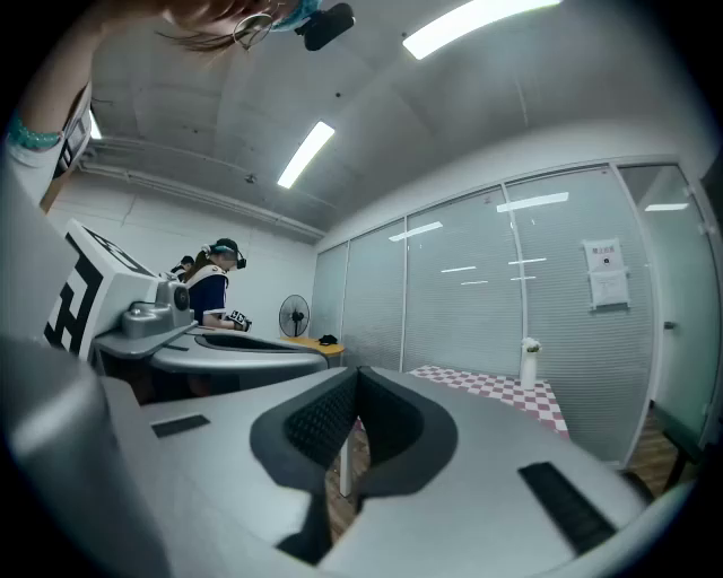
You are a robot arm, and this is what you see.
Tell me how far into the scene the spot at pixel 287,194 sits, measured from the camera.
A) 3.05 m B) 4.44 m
A) 3.05 m
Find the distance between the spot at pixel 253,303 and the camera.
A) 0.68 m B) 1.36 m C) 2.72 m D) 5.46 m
C) 2.72 m
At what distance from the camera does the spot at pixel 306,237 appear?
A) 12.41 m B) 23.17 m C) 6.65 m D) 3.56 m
D) 3.56 m
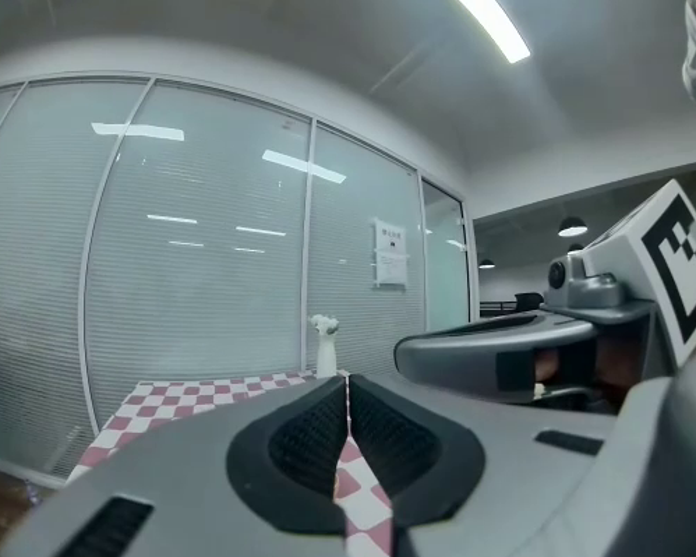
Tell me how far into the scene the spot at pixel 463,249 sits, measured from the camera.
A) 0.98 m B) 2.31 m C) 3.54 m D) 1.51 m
B) 2.31 m
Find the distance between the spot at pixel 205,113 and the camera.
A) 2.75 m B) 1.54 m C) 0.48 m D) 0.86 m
D) 0.86 m
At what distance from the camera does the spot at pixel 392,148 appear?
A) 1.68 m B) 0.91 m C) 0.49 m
A) 1.68 m
